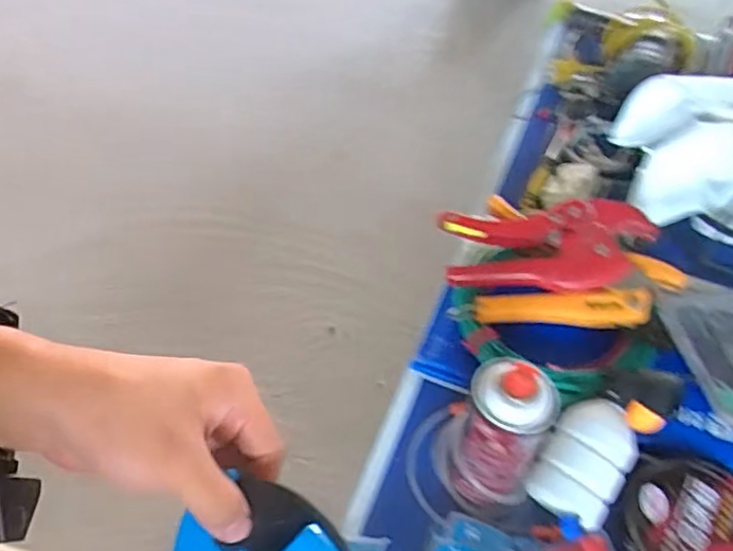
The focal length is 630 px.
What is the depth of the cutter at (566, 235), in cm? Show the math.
Edge pixels: (445, 231), (643, 214)
Physical size parallel to the image plane ≈ 21.3 cm
Size in the image = √((643 - 445)² + (231 - 214)²) = 199 px
Depth = focal length · physical size / size in the image = 630 · 21.3 / 199 = 67.4 cm
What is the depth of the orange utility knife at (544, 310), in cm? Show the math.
Edge pixels: (458, 313), (652, 302)
Physical size parallel to the image plane ≈ 20.1 cm
Size in the image = √((652 - 458)² + (313 - 302)²) = 194 px
Depth = focal length · physical size / size in the image = 630 · 20.1 / 194 = 65.3 cm
